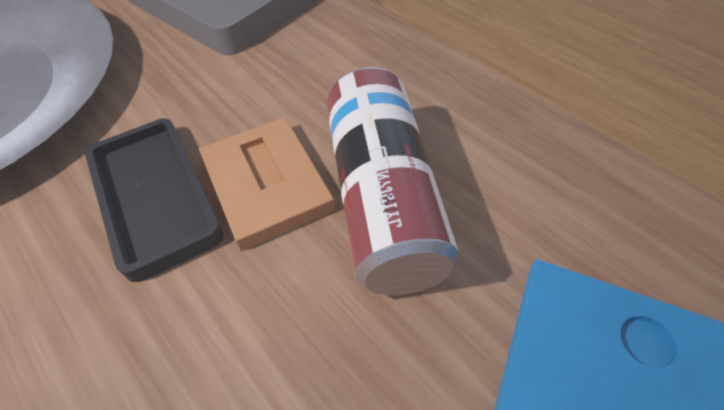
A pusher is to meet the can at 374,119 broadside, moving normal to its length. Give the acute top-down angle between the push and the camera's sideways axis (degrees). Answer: 6
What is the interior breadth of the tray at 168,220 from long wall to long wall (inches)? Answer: 1.9
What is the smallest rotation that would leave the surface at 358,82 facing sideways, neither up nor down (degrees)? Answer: 76
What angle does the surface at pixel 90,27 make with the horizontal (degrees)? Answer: 20
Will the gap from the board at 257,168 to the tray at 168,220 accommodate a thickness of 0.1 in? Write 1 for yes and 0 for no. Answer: 1
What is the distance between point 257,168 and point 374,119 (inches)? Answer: 3.5
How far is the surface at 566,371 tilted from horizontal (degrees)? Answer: 0
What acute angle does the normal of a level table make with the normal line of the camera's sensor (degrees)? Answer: 35
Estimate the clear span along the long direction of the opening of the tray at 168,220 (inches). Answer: 4.0
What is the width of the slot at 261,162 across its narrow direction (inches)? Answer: 0.6
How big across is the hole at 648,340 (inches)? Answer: 1.0
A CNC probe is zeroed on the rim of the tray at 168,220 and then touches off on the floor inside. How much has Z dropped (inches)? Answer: 0.3
